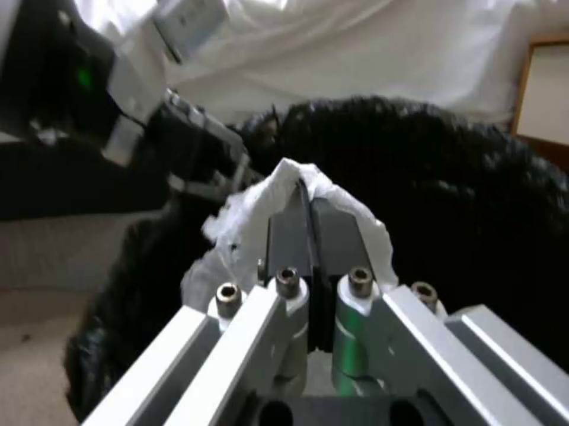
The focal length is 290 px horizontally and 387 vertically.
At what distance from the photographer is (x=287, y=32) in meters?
0.532

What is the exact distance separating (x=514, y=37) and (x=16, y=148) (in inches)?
41.53

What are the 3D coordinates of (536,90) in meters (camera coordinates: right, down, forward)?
(0.566, -0.208, 0.640)

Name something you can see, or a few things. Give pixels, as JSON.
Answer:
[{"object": "tissue", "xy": [237, 225]}]

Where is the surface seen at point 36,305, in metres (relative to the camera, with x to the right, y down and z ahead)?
(-0.600, 0.165, 0.688)

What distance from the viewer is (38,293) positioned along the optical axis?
723mm

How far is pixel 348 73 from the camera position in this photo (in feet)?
1.971

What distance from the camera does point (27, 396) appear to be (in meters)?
0.497

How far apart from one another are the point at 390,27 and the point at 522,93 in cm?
35.5

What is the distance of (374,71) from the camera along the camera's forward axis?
2.016 feet

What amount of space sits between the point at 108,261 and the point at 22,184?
192mm

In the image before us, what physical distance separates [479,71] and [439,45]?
0.351ft

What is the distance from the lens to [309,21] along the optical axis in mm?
537

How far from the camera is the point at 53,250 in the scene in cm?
64.5

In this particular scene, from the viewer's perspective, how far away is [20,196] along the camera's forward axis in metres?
0.566
